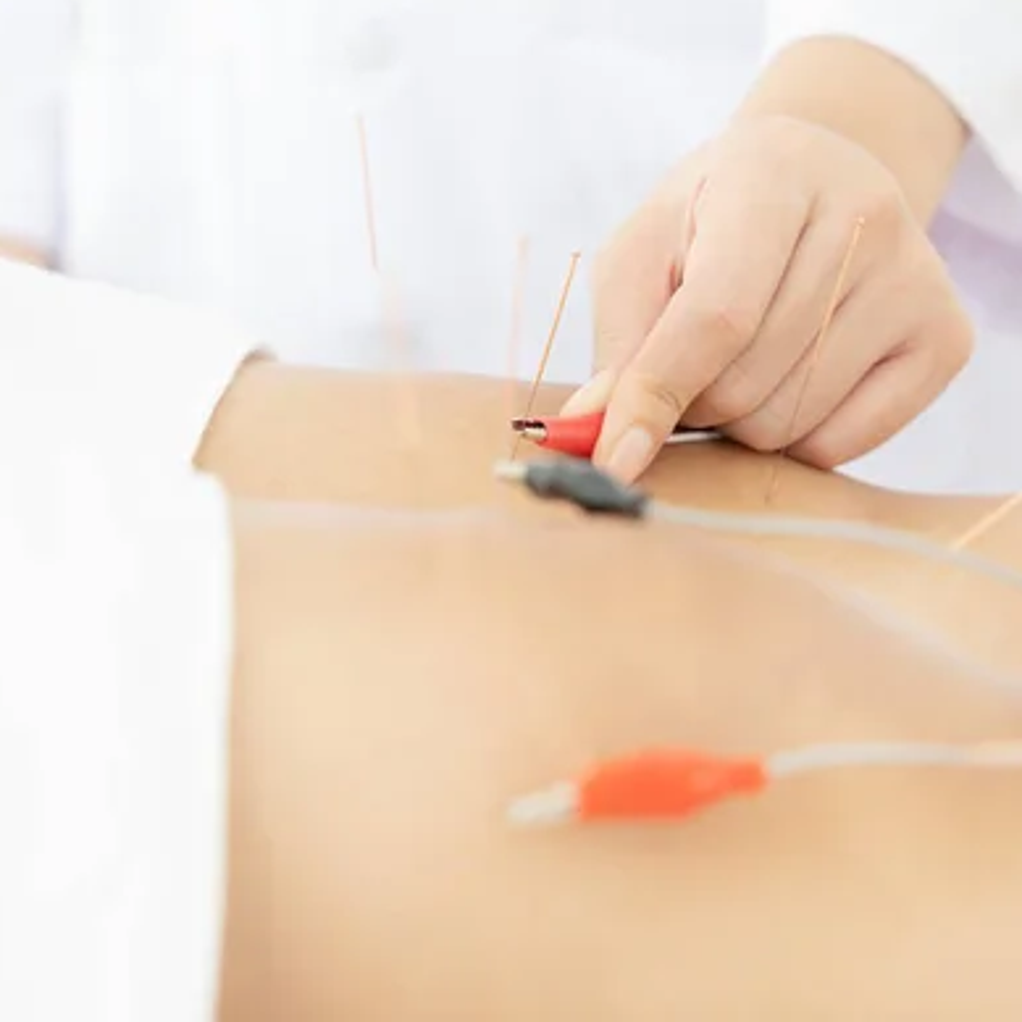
true length of the needle inserted in skin at (x=815, y=353) = 7 cm
